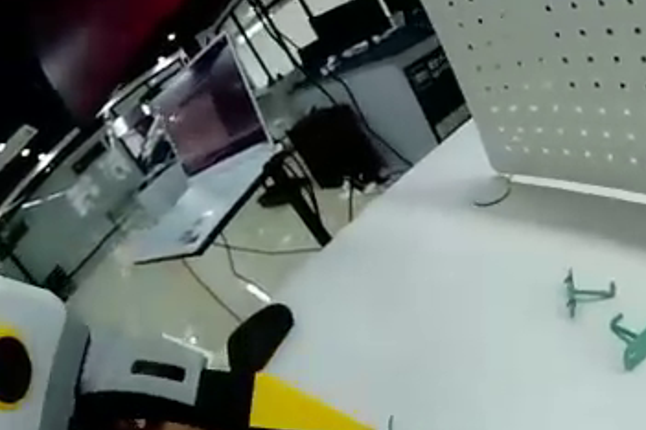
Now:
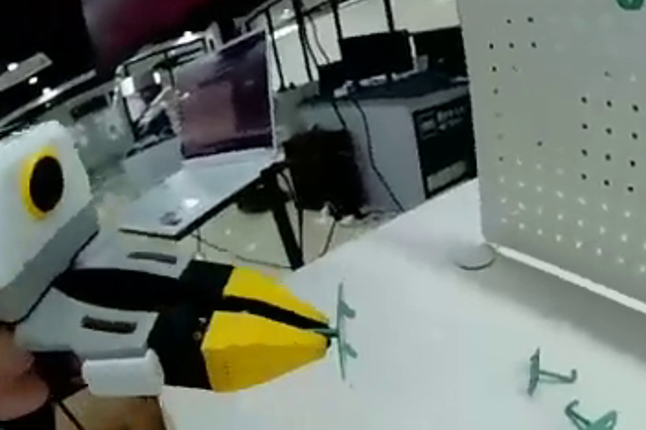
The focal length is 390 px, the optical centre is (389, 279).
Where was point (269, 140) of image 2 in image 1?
[262, 135]
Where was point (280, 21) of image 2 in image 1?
[248, 19]
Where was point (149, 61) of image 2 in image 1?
[134, 96]
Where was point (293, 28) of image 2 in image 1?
[262, 23]
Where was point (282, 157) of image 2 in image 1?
[282, 147]
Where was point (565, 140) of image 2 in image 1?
[544, 53]
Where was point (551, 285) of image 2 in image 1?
[571, 202]
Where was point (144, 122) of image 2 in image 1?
[146, 154]
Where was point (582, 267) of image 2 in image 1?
[596, 176]
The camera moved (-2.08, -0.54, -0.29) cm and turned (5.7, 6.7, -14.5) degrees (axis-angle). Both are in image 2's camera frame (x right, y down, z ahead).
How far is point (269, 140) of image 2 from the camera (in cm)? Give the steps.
In image 1: (262, 135)
Lens distortion: too large to triangulate
Depth ≈ 62.7 cm
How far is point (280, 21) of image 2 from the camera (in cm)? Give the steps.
In image 1: (248, 19)
Lens distortion: too large to triangulate
Depth ≈ 480.3 cm
